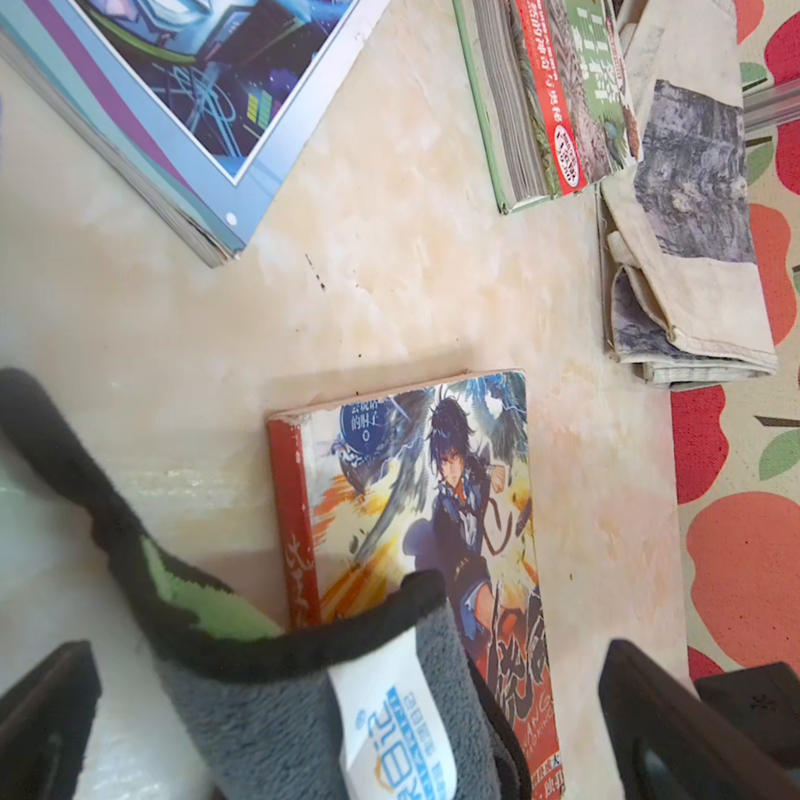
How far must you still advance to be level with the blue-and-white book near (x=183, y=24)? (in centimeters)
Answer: Roughly 11.9 centimetres
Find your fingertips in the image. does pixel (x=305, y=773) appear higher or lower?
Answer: Lower
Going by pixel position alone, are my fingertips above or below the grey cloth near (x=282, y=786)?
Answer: Above
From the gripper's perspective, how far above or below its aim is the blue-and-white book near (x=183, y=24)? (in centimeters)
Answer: Up by 10.3 centimetres
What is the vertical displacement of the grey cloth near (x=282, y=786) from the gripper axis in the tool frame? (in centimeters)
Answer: Down by 3.1 centimetres
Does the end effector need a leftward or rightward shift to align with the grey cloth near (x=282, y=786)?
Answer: Left
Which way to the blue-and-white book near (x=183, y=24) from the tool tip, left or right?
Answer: Left
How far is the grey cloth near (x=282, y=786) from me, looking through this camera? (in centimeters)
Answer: Roughly 10.6 centimetres
